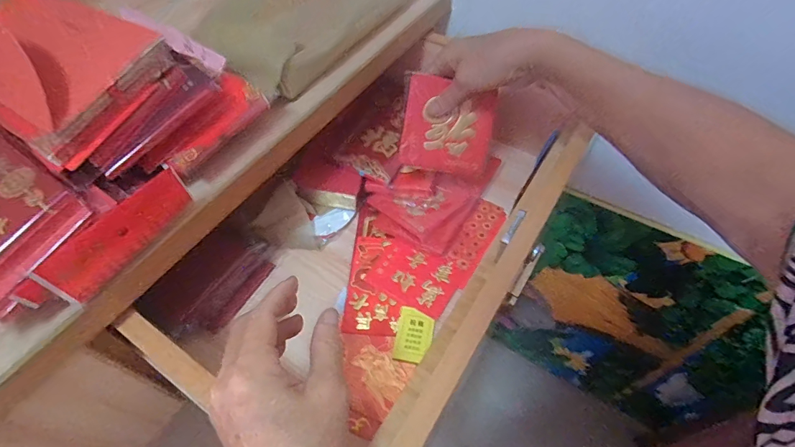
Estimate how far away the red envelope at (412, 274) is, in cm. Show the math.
Endpoints: (383, 247), (462, 288)
Real size ~ 9.5 cm
Size in the image = sqrt((462 - 383)**2 + (288 - 247)**2) = 89 px
Focal length ~ 410 px
Depth = focal length * real size / size in the image = 410 * 9.5 / 89 = 43.8 cm
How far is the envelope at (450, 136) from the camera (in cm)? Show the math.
Endpoints: (451, 80), (436, 172)
Real size ~ 9.7 cm
Size in the image = sqrt((451 - 436)**2 + (172 - 80)**2) = 93 px
Depth = focal length * real size / size in the image = 410 * 9.7 / 93 = 42.8 cm
